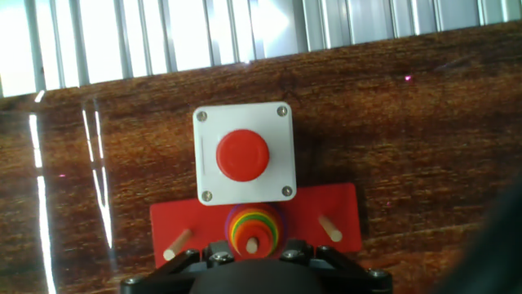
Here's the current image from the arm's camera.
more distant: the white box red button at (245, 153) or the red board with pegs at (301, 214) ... The red board with pegs.
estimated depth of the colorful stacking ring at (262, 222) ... 28 cm.
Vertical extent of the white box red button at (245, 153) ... 10 cm.
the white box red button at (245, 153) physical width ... 7 cm.
